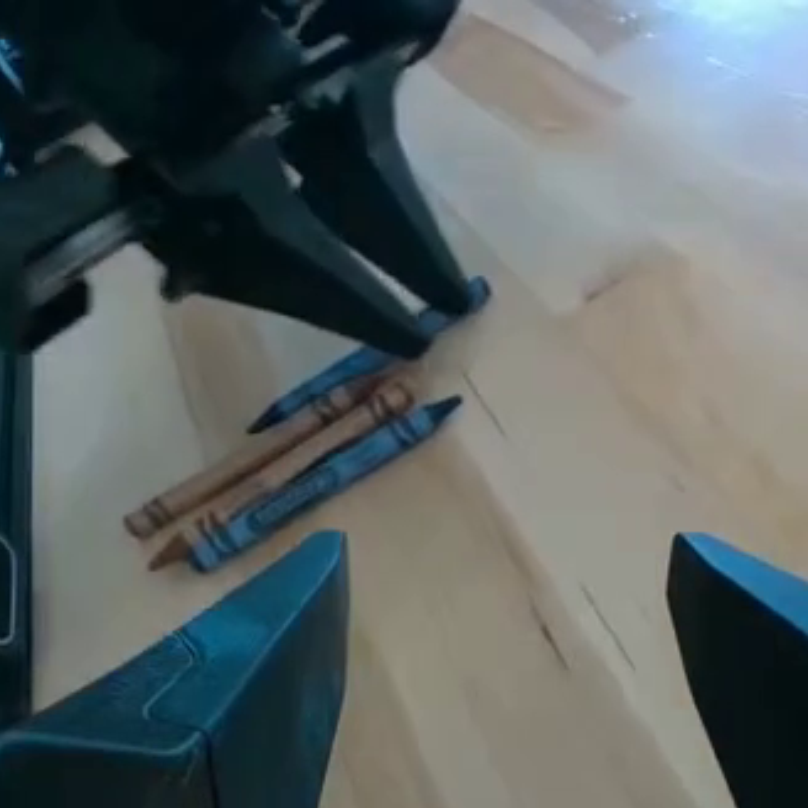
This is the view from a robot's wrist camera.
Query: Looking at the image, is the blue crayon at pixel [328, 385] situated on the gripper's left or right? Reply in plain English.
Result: To bring the tool in line with the blue crayon at pixel [328, 385], nudge it left.
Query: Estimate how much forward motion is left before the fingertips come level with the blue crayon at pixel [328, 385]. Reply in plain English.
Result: Along the tool axis, the blue crayon at pixel [328, 385] sits beyond the tool tip by 15.1 centimetres.
